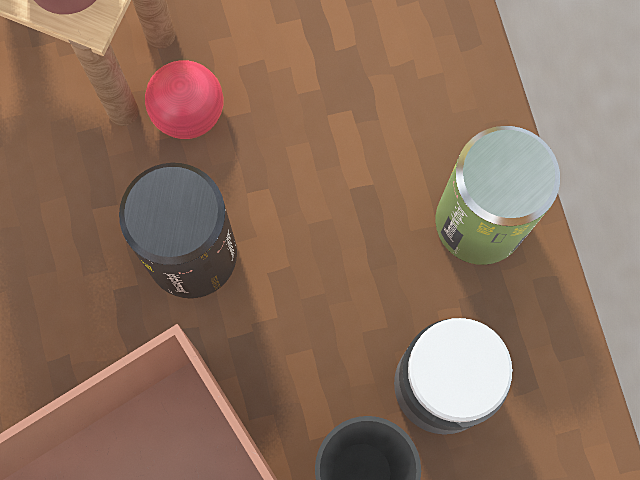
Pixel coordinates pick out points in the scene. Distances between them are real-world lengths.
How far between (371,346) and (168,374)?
14.5 centimetres

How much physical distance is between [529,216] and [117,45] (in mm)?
351

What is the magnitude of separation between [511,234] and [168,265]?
22.0 cm

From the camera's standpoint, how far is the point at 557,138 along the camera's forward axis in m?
1.645

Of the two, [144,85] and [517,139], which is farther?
[144,85]

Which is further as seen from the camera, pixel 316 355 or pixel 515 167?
pixel 316 355

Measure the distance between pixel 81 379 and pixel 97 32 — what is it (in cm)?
24.8

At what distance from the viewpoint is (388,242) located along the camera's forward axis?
0.791 m

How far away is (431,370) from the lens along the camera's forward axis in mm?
671

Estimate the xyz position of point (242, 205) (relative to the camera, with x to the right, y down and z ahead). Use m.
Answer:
(-0.057, -0.025, 0.797)

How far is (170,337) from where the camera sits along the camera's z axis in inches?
25.72

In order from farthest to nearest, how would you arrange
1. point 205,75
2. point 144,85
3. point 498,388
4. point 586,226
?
point 586,226 > point 144,85 > point 205,75 > point 498,388

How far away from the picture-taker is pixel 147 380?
733 millimetres

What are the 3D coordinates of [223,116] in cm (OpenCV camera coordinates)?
(-7.3, -9.3, 81.3)

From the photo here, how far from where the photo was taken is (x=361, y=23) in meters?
0.832

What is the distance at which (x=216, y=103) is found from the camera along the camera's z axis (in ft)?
2.535

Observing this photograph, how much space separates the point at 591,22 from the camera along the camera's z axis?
1.386m

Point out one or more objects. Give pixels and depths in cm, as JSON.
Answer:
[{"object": "jar", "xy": [453, 376], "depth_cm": 67.0}]
